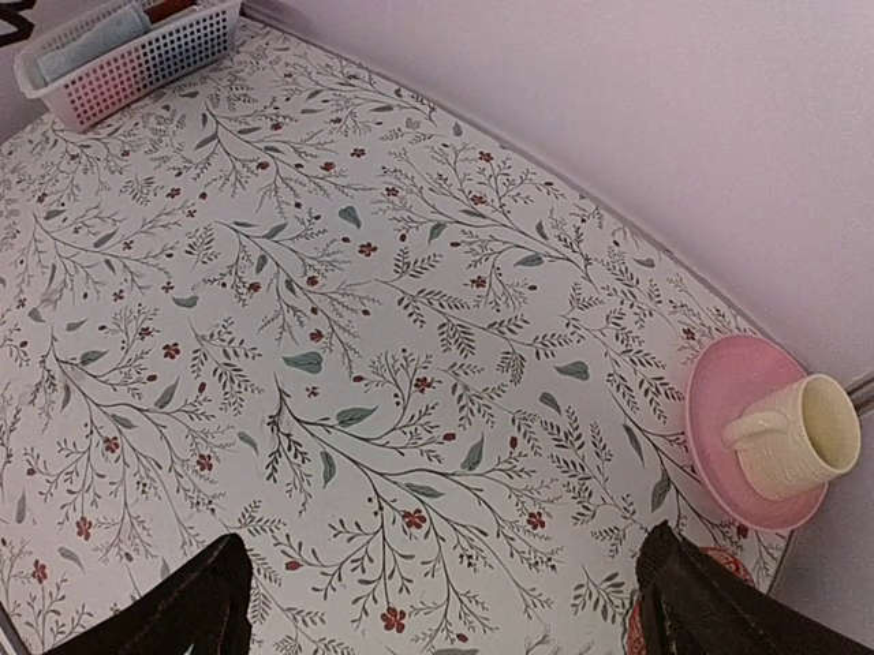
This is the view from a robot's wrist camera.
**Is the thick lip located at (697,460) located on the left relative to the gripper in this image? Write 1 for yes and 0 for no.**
0

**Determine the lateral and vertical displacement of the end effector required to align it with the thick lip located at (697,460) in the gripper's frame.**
right 21.1 centimeters, down 15.5 centimeters

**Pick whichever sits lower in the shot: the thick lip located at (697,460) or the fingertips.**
the fingertips

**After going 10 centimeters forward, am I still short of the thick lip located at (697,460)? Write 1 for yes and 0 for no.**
1

